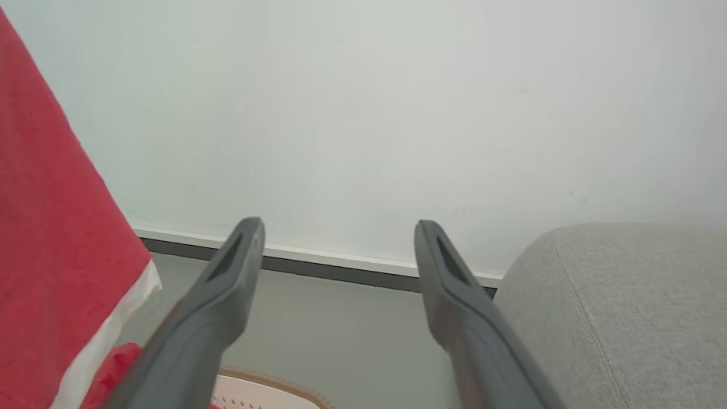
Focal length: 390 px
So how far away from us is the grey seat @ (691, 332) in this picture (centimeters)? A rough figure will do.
around 29 cm
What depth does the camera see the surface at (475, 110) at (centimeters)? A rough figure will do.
around 64 cm
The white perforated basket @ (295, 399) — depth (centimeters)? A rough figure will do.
around 46 cm
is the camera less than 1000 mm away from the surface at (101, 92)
yes
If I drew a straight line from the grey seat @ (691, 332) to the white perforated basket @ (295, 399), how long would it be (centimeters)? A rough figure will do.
around 40 cm
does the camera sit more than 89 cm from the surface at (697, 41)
no
